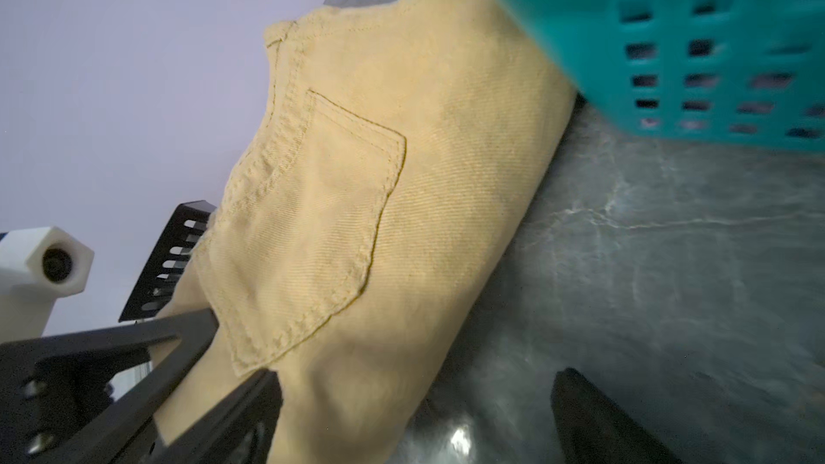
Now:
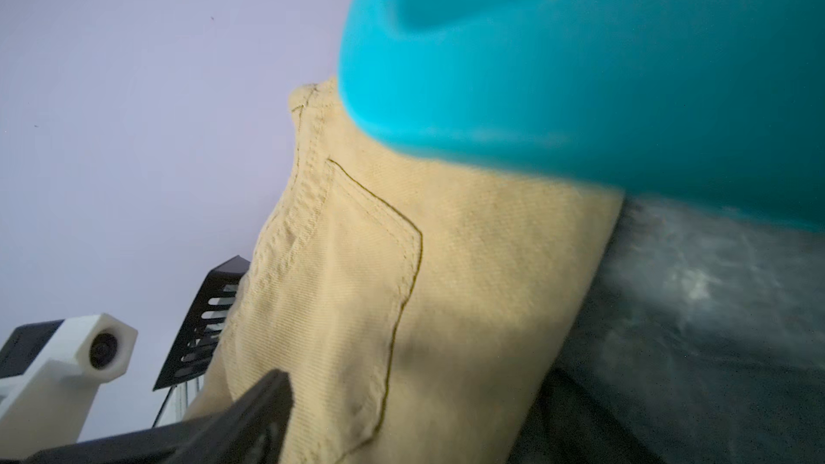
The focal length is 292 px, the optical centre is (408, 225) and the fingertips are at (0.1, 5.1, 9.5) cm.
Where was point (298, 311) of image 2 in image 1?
[277, 225]
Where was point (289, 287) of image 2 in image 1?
[268, 206]
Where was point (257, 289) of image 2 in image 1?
[234, 209]
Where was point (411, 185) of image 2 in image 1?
[395, 100]
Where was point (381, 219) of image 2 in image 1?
[365, 135]
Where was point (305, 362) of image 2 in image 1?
[284, 264]
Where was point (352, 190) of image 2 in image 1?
[336, 115]
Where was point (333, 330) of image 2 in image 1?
[314, 234]
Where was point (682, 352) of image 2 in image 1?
[607, 226]
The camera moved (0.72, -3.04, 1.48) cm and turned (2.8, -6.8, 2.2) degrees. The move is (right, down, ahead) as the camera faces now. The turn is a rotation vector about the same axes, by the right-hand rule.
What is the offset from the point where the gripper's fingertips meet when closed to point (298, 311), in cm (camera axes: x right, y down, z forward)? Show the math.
Same point in image 1: (277, 225)
Lens distortion: small, but non-square pixels can throw off triangulation
Depth ≈ 15.0 cm
Right of the camera ≈ -5.7 cm
Down from the camera ≈ 4.1 cm
From the fingertips = (right, down, depth) - fingertips = (-5.7, 4.1, 15.0) - (0.1, 5.1, 9.5) = (-5.8, -1.0, 5.5) cm
Would the fingertips close on that exact spot? no
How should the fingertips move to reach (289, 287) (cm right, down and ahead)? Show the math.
Same point in image 1: (268, 206)
Lens distortion: small, but non-square pixels can throw off triangulation
Depth ≈ 15.8 cm
Right of the camera ≈ -6.5 cm
Down from the camera ≈ 3.1 cm
From the fingertips = (right, down, depth) - fingertips = (-6.5, 3.1, 15.8) - (0.1, 5.1, 9.5) = (-6.6, -2.0, 6.3) cm
Would the fingertips close on that exact spot? no
